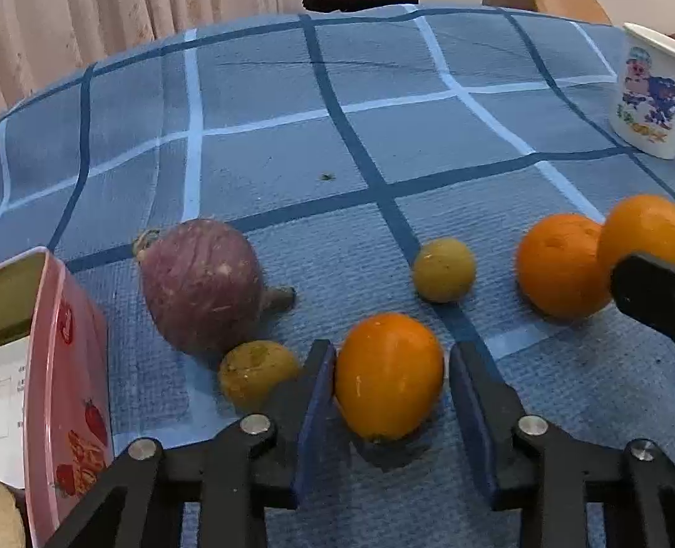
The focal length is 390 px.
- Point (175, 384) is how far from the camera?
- 0.138 m
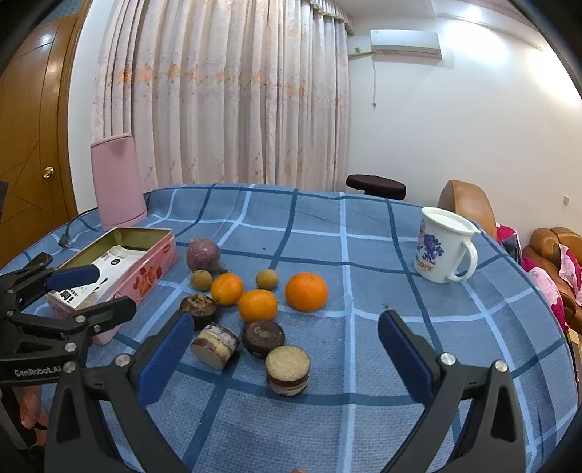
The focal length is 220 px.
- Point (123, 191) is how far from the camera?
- 0.414 m
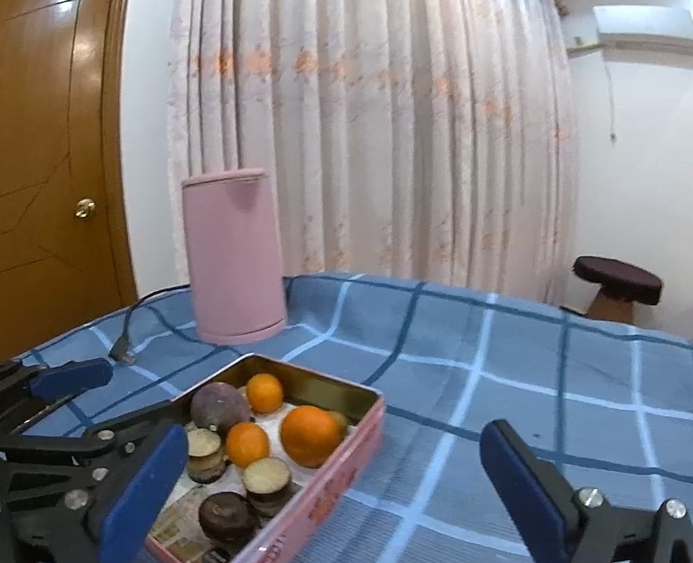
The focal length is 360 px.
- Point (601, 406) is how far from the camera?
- 0.292 m
